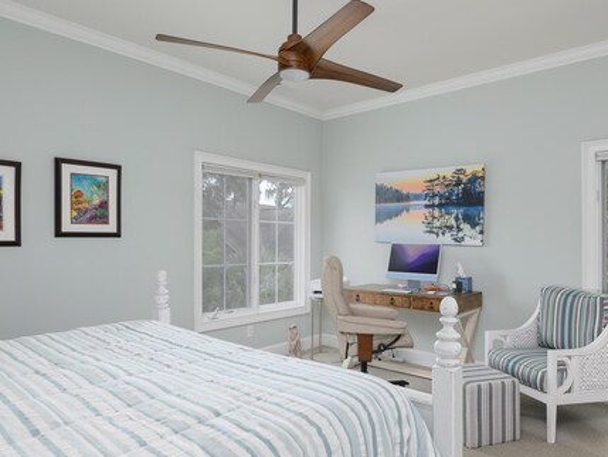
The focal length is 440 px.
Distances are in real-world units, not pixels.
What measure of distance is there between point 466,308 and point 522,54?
83.6 inches

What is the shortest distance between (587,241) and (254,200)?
2.98 m

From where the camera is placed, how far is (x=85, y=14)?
10.2 ft

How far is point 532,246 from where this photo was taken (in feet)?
12.1

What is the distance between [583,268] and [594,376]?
94cm

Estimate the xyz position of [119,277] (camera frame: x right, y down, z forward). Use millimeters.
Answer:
(-1427, 385, 3477)

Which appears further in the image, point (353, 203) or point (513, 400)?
point (353, 203)

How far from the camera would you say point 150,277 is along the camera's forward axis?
3.66 metres

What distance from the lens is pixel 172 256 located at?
3.80 meters

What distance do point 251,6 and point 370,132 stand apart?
2.20 meters

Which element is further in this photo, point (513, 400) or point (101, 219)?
point (101, 219)

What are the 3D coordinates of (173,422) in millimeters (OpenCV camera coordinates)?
(-366, 545, 1238)

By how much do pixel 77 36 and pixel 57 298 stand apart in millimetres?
1875

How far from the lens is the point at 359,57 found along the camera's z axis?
3.69 meters

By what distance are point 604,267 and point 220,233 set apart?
10.8 ft

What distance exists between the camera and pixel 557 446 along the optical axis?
2634mm

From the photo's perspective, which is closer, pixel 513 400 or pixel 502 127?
pixel 513 400

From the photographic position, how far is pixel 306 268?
5.00 m

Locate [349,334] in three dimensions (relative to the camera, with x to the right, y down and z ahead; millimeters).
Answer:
(361, 838, 3465)

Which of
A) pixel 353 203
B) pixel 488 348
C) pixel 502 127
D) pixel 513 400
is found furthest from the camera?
pixel 353 203

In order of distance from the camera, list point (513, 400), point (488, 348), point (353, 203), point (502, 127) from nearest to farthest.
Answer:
point (513, 400) < point (488, 348) < point (502, 127) < point (353, 203)

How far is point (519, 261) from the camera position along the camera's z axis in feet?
12.3

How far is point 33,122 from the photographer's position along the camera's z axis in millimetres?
3071
